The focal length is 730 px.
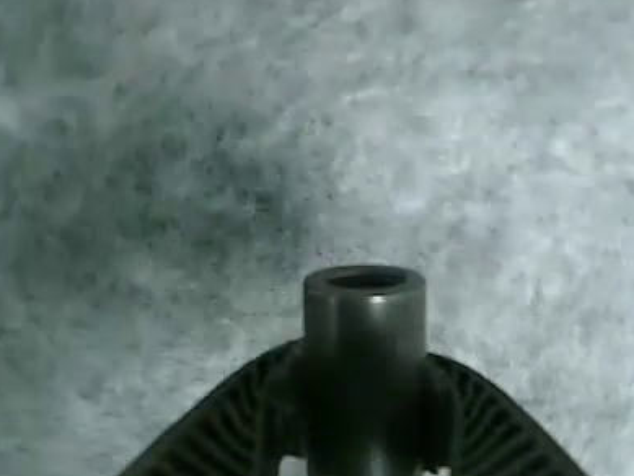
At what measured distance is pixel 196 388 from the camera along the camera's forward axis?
0.194 meters

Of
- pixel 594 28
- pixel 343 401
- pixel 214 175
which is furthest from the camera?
pixel 214 175

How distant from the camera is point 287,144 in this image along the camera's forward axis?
0.184m

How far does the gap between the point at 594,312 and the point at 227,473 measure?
4.24 inches

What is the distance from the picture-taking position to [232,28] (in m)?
0.186

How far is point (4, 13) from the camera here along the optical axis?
199mm

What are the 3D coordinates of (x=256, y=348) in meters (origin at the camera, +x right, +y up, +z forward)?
(-0.015, -0.028, 0.190)

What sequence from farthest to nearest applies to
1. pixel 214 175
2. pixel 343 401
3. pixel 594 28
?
pixel 214 175 → pixel 594 28 → pixel 343 401

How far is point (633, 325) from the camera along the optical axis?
169mm

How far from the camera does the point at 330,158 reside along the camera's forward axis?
0.182m

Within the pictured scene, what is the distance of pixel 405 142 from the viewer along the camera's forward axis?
178mm

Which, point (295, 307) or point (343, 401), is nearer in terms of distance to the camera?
point (343, 401)

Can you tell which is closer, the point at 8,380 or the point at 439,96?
the point at 439,96

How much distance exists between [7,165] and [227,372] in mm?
78

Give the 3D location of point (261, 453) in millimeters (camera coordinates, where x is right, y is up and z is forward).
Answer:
(-7, -29, 101)

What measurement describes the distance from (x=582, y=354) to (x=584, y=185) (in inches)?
1.62

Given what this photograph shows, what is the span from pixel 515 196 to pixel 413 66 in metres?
0.040

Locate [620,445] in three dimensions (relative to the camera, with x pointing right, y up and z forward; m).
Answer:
(0.073, -0.050, 0.171)

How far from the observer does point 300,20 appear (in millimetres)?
182

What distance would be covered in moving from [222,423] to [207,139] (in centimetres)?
9.7

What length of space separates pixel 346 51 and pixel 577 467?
11.8 cm

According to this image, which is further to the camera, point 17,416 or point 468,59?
point 17,416

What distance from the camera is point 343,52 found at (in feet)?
0.590
